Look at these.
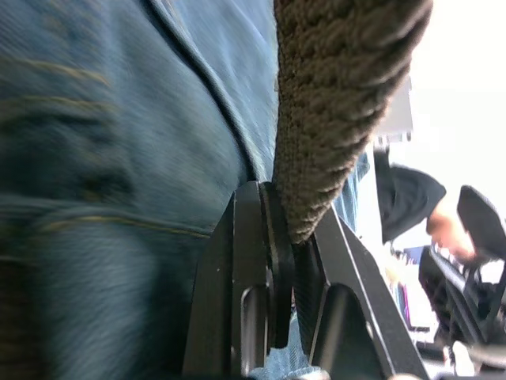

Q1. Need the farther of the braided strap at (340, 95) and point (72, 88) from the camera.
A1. Point (72, 88).

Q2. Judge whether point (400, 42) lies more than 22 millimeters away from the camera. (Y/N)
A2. Y.

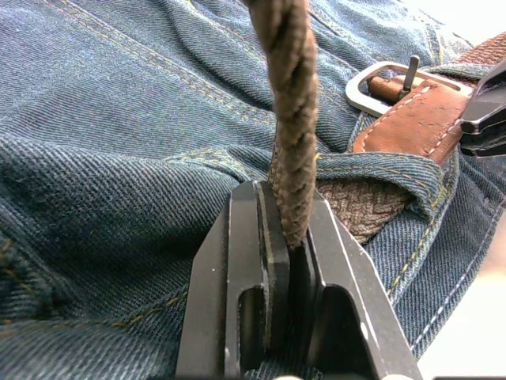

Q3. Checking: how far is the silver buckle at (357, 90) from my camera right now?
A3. Roughly 142 millimeters.

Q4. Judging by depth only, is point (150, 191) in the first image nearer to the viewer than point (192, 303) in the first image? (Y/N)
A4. N.

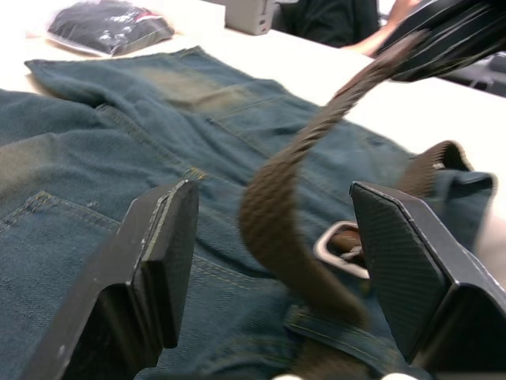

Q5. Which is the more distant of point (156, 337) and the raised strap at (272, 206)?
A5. The raised strap at (272, 206).

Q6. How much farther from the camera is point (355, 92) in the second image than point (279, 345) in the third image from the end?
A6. 69 millimeters.

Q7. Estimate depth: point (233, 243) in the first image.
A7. Roughly 65 millimeters.

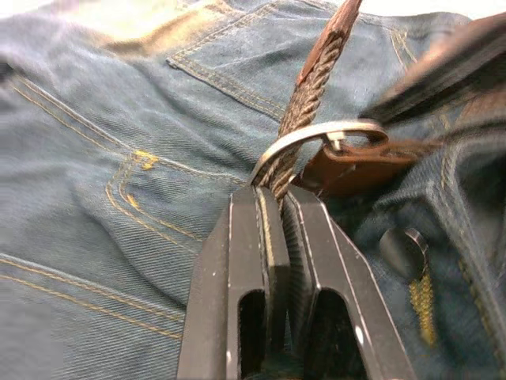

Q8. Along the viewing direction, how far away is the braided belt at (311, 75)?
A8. Roughly 99 millimeters.

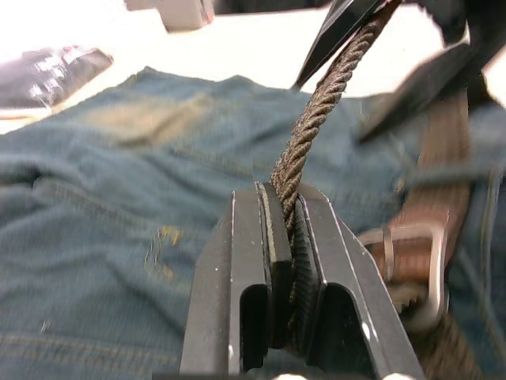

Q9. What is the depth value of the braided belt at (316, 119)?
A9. Roughly 83 millimeters.

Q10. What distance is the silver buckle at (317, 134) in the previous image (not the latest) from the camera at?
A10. Roughly 84 millimeters.

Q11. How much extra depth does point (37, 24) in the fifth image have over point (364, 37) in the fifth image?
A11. Roughly 441 millimeters.

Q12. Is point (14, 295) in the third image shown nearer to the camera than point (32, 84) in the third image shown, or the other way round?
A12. Point (14, 295) in the third image shown.

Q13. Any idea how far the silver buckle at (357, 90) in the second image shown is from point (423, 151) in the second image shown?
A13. Roughly 49 millimeters.

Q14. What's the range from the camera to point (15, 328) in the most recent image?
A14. Roughly 174 millimeters.

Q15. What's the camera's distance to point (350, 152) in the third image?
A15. Roughly 354 millimeters.

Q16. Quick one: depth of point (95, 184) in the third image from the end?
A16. Roughly 247 millimeters.

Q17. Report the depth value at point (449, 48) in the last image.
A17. Roughly 123 millimeters.

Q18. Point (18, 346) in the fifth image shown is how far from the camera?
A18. Roughly 166 millimeters.

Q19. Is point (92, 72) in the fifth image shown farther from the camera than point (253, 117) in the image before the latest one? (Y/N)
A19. Y.

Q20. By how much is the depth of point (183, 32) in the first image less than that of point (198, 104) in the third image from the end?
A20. 271 millimeters.

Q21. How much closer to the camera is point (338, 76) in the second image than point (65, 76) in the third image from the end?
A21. 229 millimeters.

